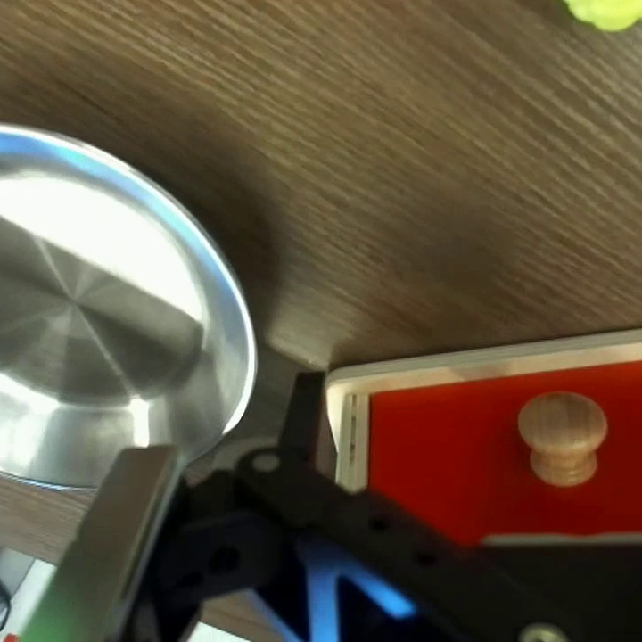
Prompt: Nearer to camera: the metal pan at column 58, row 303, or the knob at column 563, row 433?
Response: knob

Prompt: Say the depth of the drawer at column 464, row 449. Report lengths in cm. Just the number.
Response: 20.4

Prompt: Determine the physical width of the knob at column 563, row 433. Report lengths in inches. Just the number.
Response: 0.9

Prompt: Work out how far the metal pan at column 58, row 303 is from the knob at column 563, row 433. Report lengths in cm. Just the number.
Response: 17.7

